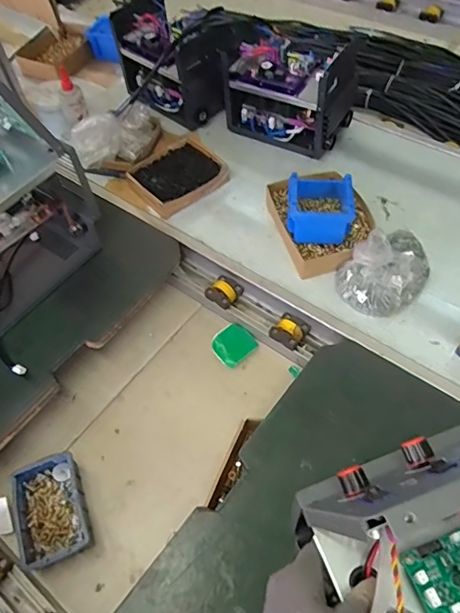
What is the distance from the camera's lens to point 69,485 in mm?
722

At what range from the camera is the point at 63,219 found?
95.2 centimetres

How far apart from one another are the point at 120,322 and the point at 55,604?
16.99 inches

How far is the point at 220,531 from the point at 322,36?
143.7cm

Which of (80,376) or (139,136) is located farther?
(139,136)

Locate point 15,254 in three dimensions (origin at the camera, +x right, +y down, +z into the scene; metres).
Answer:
(-0.410, -0.099, 0.917)

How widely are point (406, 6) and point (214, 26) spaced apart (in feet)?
2.749

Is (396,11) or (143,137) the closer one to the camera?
(143,137)

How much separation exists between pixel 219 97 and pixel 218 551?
3.122ft

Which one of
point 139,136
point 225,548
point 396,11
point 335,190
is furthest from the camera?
point 396,11

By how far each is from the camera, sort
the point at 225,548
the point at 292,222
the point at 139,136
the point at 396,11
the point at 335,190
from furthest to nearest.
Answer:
the point at 396,11, the point at 139,136, the point at 335,190, the point at 292,222, the point at 225,548

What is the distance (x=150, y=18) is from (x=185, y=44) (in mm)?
152

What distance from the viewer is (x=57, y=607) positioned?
0.651 meters

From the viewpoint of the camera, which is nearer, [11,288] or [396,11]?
[11,288]

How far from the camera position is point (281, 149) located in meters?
1.087

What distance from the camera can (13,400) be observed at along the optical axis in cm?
76.0

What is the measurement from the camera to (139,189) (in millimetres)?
993

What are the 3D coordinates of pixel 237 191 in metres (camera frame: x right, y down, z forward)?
(0.015, -0.241, 1.007)

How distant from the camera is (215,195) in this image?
100.4 cm

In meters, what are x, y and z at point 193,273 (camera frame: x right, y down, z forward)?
(-0.072, -0.064, 0.930)

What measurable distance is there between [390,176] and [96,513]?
2.778 ft

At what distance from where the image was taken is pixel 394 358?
29.84 inches

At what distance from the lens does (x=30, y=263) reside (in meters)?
0.913
